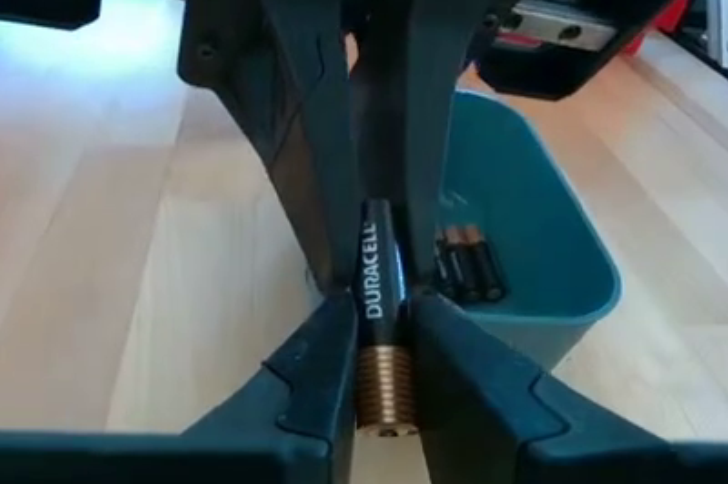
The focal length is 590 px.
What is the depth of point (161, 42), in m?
0.443
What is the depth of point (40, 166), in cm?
30.2
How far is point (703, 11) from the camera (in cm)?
57.8
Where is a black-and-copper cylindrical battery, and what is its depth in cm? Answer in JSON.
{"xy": [384, 393], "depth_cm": 9.0}
